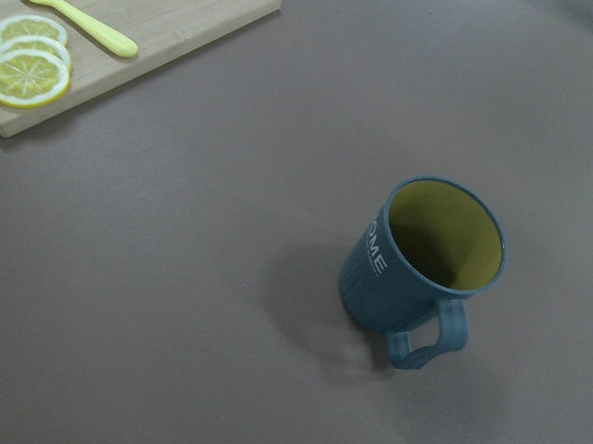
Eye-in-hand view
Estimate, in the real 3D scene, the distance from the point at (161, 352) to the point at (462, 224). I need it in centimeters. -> 22.0
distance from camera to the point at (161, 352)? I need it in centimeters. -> 27.9
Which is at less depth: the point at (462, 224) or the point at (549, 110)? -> point at (462, 224)
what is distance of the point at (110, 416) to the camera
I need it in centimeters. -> 25.4
